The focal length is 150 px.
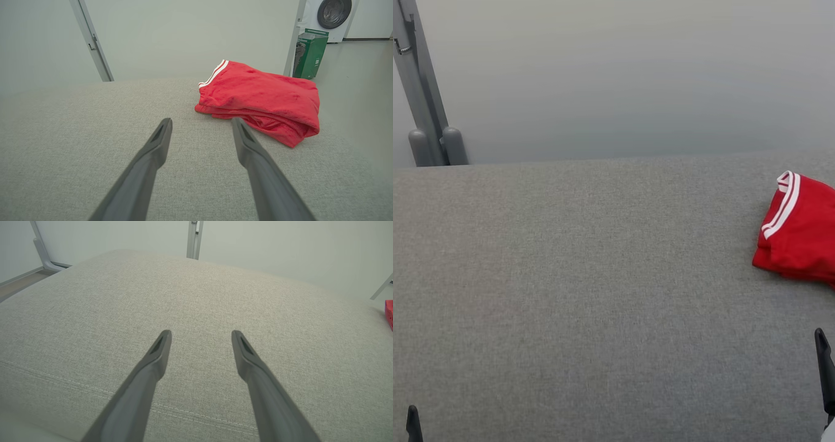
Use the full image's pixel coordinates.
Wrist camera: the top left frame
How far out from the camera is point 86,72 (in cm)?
79.4

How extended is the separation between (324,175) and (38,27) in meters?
1.127

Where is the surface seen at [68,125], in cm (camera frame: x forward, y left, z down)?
(29.8, 25.8, 3.3)

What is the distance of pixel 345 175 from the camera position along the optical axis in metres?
0.186

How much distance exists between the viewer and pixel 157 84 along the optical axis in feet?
1.374

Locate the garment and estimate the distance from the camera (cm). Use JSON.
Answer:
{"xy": [261, 95], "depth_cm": 23.9}

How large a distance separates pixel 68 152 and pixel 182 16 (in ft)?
2.067

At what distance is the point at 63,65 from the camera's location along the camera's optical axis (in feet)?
2.547

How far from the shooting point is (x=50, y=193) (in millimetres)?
200

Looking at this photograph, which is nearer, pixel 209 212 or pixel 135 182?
pixel 135 182

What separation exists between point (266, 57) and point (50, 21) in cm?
100.8

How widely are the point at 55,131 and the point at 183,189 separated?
0.941 ft

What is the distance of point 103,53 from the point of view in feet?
2.463

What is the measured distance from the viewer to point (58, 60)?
760 millimetres

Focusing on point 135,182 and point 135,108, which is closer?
point 135,182

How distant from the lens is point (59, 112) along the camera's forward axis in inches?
13.60

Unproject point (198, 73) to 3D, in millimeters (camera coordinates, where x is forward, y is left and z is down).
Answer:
(764, -13, -186)

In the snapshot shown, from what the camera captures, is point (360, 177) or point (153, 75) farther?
point (153, 75)
